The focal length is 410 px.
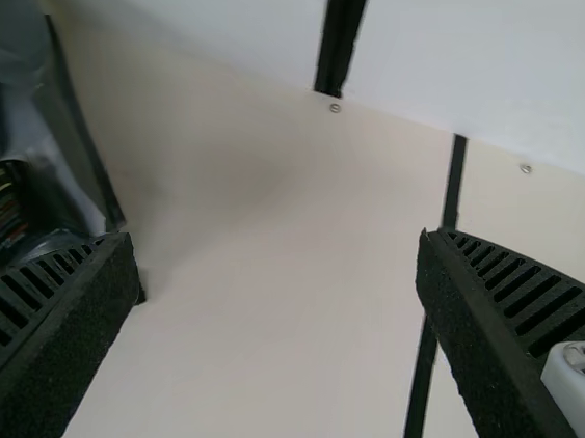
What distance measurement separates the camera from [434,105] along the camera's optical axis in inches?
19.59

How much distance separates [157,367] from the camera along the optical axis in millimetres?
385

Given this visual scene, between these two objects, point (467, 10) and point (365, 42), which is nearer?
point (467, 10)

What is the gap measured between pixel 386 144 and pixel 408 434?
0.324 m

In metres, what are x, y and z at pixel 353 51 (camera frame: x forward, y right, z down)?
(0.466, 0.071, -0.194)

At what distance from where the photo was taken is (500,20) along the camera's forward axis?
1.245 ft

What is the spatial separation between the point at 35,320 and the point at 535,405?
0.087 m

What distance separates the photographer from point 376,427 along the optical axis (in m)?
0.377

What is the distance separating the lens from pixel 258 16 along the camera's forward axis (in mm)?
465

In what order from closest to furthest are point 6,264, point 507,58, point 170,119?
1. point 6,264
2. point 507,58
3. point 170,119

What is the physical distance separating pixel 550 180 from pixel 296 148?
0.328m

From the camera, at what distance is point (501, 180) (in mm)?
503

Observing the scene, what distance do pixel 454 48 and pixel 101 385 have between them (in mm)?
482

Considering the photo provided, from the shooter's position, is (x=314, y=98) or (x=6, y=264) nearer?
(x=6, y=264)

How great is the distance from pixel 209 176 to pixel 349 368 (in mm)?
258

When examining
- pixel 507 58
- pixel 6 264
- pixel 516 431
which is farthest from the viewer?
pixel 507 58

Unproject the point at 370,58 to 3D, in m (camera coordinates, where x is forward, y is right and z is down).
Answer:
(0.468, 0.091, -0.186)

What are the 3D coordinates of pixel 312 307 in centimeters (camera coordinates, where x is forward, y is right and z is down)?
(41.9, 2.1, 9.1)

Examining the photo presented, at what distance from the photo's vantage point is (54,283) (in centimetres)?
9.1

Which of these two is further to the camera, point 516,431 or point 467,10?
point 467,10

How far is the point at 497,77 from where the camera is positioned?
1.428ft

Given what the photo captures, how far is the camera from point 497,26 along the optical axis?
386 millimetres

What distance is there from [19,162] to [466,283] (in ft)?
1.442
